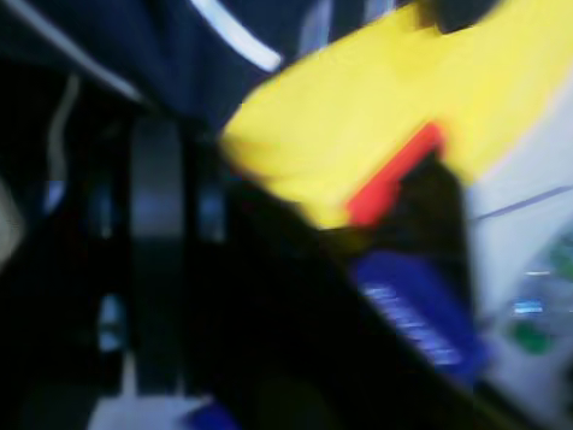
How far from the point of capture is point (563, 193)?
0.477 metres

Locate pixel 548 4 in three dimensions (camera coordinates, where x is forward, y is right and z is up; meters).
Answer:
(0.285, 0.102, 0.085)

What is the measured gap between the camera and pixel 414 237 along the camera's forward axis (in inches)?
11.13

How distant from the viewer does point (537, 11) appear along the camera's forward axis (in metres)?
0.281

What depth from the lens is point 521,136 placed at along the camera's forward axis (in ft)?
1.180

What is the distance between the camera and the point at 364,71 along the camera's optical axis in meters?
0.216

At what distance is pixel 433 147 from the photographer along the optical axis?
28.9 cm

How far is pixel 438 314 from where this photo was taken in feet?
0.872

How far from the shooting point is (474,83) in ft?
0.925

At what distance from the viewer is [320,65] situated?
7.86 inches
